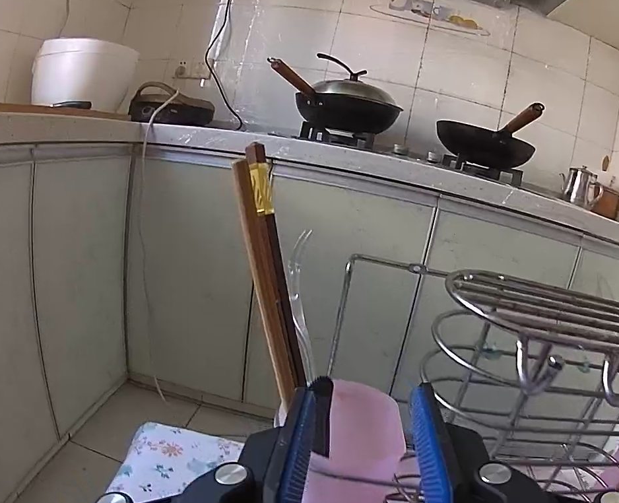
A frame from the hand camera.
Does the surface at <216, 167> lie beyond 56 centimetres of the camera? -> yes
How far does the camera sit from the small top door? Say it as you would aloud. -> not in this picture
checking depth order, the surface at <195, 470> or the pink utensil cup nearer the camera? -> the pink utensil cup
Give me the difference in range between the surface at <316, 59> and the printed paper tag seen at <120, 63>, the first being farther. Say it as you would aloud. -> can't see any printed paper tag
